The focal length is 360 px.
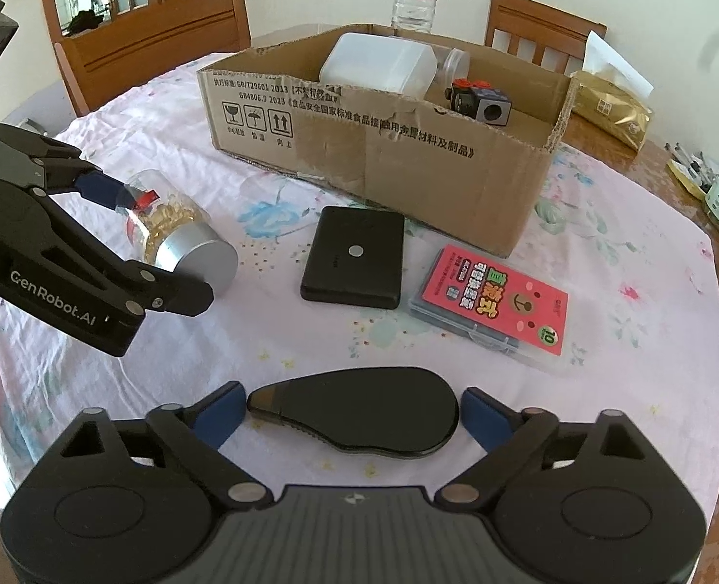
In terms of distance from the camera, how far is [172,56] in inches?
19.80

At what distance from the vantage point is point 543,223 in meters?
0.230

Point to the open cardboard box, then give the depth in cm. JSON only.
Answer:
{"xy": [380, 136], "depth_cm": 18.3}

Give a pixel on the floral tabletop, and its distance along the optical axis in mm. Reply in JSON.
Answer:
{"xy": [608, 243], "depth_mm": 223}

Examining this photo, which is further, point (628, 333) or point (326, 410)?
point (628, 333)

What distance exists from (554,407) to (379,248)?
12.3 centimetres

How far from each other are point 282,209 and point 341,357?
112 millimetres

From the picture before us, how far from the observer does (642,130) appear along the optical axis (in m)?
0.323

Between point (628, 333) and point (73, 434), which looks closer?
point (73, 434)

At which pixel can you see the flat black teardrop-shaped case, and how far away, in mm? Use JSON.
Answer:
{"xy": [361, 417], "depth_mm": 127}

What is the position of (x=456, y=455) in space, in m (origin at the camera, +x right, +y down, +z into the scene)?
(0.039, 0.065, 0.130)

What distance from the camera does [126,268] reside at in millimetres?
111

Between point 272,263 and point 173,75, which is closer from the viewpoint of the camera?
point 272,263

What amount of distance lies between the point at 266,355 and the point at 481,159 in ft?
0.456

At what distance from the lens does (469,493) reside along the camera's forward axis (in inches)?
2.14

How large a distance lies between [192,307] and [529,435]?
143 millimetres

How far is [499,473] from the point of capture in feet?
0.198

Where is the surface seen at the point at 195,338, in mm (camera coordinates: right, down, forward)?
(-82, 23, 167)

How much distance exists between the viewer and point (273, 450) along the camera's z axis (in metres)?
0.134

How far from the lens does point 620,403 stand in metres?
0.148
